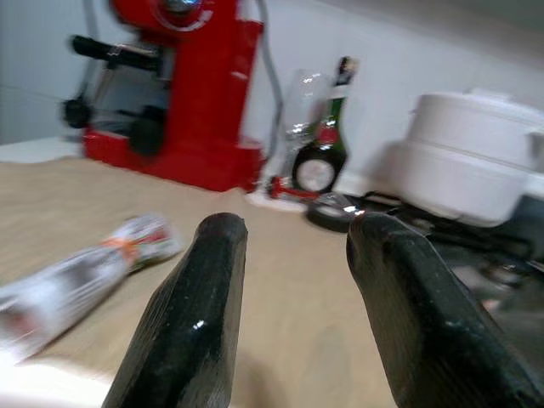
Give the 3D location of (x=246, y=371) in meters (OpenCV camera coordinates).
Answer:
(-0.012, 0.090, 0.178)

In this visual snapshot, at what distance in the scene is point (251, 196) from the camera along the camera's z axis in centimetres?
50.5

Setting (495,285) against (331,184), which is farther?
(331,184)

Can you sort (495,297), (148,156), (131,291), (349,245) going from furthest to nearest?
(148,156) > (495,297) > (131,291) > (349,245)

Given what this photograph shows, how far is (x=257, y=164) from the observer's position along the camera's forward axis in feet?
1.782

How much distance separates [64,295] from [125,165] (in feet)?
1.134

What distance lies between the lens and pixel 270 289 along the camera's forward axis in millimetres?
263

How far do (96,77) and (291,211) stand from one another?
376mm

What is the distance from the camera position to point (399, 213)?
0.561 metres

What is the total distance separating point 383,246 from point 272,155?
0.568 m

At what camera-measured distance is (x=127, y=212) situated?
0.332 m

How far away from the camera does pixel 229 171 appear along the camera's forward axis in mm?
487

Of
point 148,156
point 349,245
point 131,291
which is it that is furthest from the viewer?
point 148,156

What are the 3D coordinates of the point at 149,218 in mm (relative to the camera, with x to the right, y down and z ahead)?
(-91, 14, 259)

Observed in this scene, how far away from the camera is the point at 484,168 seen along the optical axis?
483 millimetres

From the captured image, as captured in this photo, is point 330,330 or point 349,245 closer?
point 349,245

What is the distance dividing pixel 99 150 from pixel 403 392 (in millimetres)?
499

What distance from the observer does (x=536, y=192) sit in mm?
512

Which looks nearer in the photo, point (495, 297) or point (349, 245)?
point (349, 245)

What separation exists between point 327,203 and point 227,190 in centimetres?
15.3

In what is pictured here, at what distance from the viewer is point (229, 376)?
0.215ft

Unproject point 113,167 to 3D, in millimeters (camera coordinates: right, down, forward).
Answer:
(-217, -45, 473)

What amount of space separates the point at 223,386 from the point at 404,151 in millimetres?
568
